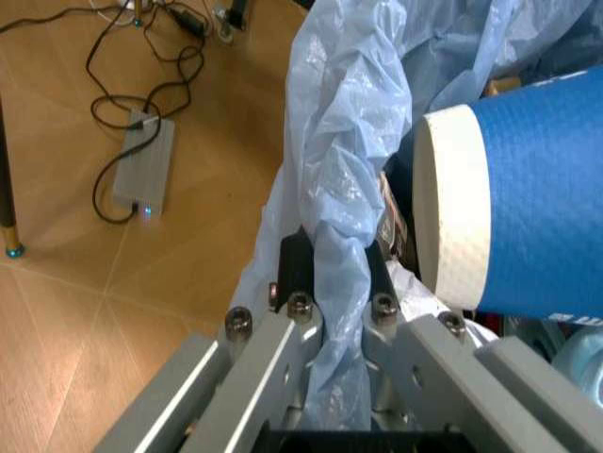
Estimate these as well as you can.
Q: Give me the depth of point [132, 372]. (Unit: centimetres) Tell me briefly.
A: Somewhere near 74.9 cm.
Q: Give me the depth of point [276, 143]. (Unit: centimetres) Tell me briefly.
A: Somewhere near 123.8 cm.
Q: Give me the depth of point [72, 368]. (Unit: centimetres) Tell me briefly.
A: Somewhere near 70.3 cm.
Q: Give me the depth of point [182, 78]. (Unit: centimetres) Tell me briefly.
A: Somewhere near 117.4 cm.
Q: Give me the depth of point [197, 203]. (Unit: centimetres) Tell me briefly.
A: Somewhere near 99.6 cm.
